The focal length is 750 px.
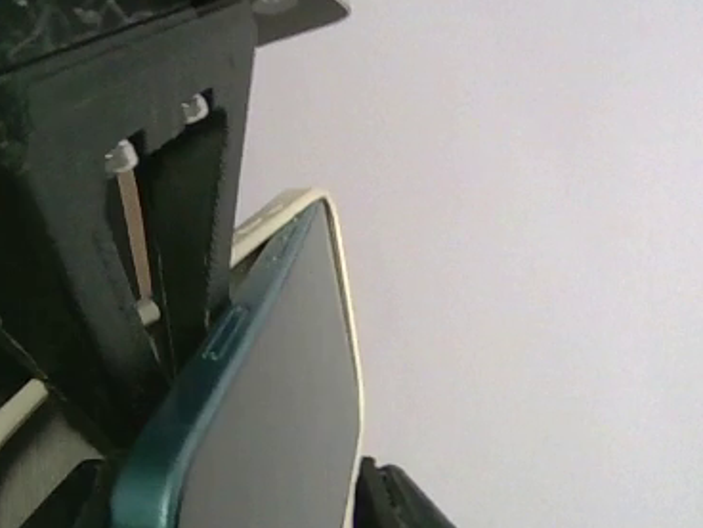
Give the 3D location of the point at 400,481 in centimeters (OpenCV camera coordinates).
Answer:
(0.5, 2.5, 8.8)

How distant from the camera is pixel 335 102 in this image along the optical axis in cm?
54.5

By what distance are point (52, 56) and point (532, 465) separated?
457 mm

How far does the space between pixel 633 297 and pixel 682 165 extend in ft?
0.262

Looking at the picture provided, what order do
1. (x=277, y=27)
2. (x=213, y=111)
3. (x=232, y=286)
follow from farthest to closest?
(x=277, y=27), (x=232, y=286), (x=213, y=111)

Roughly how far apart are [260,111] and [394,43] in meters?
0.116

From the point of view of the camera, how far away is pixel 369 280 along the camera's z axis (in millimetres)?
530

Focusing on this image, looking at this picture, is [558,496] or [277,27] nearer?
[277,27]

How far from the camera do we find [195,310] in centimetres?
11.9

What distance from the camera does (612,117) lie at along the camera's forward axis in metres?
0.467

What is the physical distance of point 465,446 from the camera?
0.500 meters

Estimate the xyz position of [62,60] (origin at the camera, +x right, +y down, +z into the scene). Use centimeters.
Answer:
(-3.0, -2.1, 7.2)

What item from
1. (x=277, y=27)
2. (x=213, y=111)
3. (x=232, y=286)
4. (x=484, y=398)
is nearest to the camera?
(x=213, y=111)

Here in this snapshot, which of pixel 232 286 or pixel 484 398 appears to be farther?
pixel 484 398

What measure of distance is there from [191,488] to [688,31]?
0.454 m

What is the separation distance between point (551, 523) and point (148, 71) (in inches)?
17.79

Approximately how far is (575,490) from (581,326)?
0.098 meters

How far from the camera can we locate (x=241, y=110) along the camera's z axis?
119 millimetres

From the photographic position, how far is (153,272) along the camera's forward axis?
0.121m

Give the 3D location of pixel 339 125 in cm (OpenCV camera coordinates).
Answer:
(-1.0, -10.1, 54.3)

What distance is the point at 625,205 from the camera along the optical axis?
0.463 meters

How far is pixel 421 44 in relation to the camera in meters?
0.519
